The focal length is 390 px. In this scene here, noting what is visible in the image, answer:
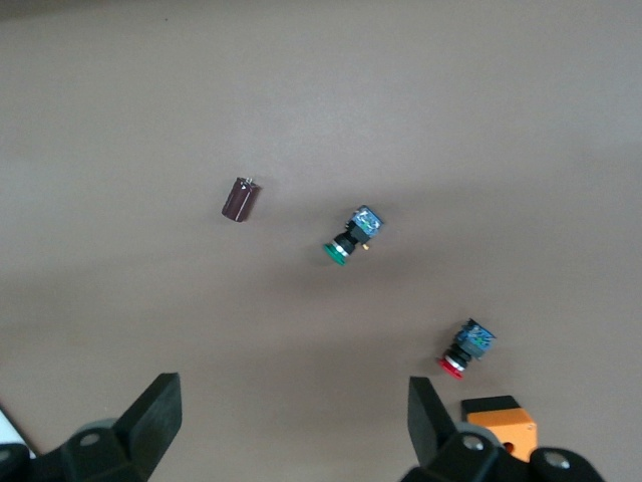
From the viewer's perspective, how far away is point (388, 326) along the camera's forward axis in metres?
0.54

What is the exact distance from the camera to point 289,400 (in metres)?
0.57

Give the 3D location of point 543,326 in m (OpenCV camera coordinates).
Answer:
(0.307, 0.118, 0.538)

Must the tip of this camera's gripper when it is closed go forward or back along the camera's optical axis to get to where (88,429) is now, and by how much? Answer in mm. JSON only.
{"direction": "back", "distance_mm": 53}

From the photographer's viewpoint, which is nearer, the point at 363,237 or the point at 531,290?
the point at 363,237

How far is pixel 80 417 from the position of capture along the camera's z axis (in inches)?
22.80

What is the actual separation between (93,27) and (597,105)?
0.63m

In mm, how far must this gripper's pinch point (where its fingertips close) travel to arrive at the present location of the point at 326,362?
406

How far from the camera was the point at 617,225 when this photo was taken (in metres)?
0.51

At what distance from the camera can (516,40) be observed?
0.47 metres

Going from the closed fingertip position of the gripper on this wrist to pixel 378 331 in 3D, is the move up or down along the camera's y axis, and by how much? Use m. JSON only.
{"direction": "down", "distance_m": 0.065}

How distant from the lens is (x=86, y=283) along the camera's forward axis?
21.18 inches

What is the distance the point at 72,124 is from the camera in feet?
1.63

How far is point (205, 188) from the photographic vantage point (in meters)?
0.51

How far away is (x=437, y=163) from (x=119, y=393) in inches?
21.99

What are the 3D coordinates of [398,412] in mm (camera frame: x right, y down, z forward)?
(110, 249, 568)

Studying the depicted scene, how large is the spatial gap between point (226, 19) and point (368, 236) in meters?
0.32

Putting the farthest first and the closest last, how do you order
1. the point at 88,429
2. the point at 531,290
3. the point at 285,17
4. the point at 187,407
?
1. the point at 187,407
2. the point at 531,290
3. the point at 285,17
4. the point at 88,429

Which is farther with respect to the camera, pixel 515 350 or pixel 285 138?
pixel 515 350

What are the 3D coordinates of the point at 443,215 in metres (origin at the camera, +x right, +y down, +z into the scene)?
(0.158, -0.036, 0.510)

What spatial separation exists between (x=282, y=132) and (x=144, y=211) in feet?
0.70

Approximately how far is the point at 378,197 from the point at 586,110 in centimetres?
28.0

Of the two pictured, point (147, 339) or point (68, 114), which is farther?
point (147, 339)

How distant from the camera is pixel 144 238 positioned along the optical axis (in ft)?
1.72

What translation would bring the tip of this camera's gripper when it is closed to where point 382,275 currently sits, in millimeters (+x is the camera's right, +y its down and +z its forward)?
(91, -15, 364)

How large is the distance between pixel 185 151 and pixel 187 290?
18.9 cm

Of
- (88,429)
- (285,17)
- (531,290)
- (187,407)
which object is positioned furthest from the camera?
(187,407)
